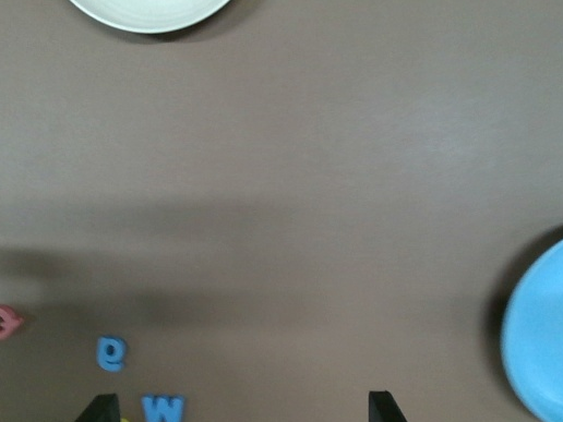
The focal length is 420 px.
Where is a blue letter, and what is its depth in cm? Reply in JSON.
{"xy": [159, 407], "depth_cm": 40.9}
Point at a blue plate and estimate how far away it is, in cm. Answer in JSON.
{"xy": [560, 340], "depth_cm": 36.7}
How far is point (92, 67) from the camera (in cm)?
36.9
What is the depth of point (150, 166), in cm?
37.9
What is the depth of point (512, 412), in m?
0.388
